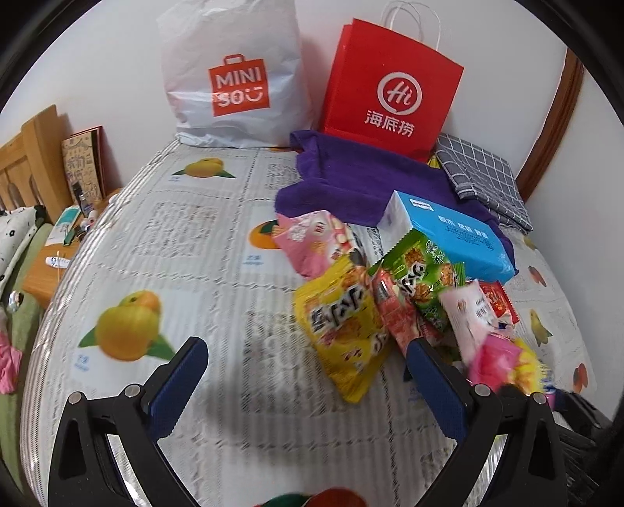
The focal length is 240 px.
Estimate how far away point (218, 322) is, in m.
0.161
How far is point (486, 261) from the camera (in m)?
0.191
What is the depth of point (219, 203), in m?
0.249
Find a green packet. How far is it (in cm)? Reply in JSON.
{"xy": [417, 263], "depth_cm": 16.0}
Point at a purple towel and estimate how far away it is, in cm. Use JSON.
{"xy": [350, 178], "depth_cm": 34.2}
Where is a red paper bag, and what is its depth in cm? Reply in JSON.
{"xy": [390, 87], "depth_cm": 30.1}
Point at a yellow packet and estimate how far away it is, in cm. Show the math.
Position in the image: (336, 312)
Edges: (315, 348), (378, 313)
Size in pixels = √((378 − 315)² + (348 − 313)²) = 72 px
Physical size ≈ 4.4 cm
Depth = focal length × physical size / size in pixels = 240 × 4.4 / 72 = 14.7 cm
